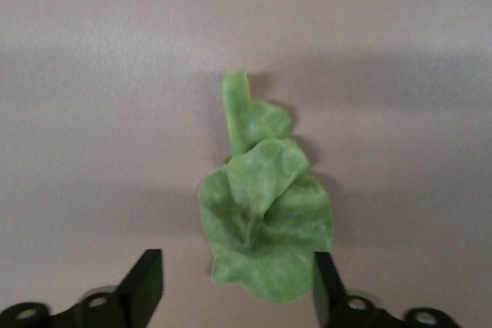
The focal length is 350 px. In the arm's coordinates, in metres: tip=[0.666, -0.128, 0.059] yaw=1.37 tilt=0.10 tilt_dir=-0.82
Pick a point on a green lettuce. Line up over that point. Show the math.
Green lettuce: at (266, 211)
Spot straight below the gripper: (247, 231)
Error right in the image ~ 0.012 m
Error up in the image ~ 0.013 m
Image right, in the arm's axes = (cos(yaw), sin(yaw)) = (cos(1.37), sin(1.37)) = (0.199, 0.980)
Image up, in the arm's axes = (-sin(yaw), cos(yaw)) = (-0.980, 0.199)
Move = error right * image right + error up * image up = 0.012 * (0.199, 0.980) + 0.013 * (-0.980, 0.199) = (-0.010, 0.014) m
Target = tip + move = (0.666, -0.128) + (-0.010, 0.014) = (0.656, -0.114) m
Length of the move = sqrt((-0.010)**2 + 0.014**2) = 0.017 m
Lined up to begin with (within 0.02 m)? 0.017 < 0.02, so yes
